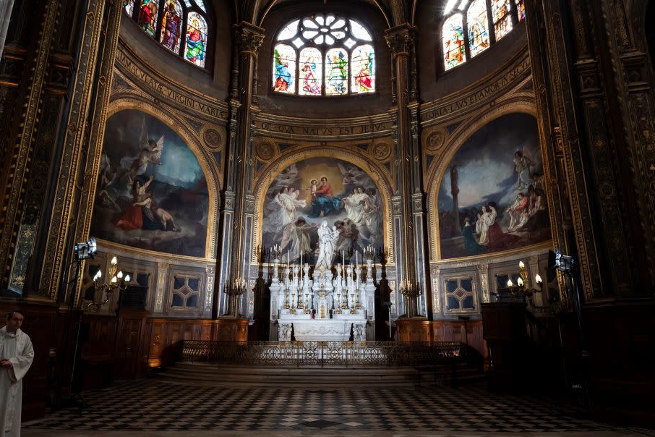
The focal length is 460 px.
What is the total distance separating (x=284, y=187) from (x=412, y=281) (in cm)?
749

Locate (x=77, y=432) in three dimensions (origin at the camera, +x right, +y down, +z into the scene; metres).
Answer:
(-3.77, 3.22, 6.95)

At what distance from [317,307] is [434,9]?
50.0ft

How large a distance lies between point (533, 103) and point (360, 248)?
30.6 ft

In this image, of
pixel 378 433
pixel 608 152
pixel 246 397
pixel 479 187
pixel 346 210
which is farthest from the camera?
pixel 346 210

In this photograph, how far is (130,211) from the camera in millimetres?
16684

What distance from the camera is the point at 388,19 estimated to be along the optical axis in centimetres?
2298

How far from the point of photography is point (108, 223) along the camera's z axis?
51.4 feet

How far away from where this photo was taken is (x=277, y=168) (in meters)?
22.1

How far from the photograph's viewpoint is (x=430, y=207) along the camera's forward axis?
66.2 ft

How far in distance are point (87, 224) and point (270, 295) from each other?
9.74 meters

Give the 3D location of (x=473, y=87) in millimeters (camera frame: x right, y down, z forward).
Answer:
(6136, -5507, 19271)

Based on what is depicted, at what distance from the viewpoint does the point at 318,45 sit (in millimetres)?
24344

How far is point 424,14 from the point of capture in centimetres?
2261

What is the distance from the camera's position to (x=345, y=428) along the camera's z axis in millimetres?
7462

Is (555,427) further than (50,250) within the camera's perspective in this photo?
No

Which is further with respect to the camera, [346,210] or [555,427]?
[346,210]

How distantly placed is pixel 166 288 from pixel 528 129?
14.7 m

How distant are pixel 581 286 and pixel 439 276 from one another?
972 cm

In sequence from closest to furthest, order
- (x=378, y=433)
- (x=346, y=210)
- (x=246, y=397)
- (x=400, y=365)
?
(x=378, y=433) → (x=246, y=397) → (x=400, y=365) → (x=346, y=210)

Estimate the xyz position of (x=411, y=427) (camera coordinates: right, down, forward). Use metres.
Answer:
(1.35, 3.39, 7.52)

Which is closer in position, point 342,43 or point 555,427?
point 555,427

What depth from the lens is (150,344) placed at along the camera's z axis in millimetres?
16249
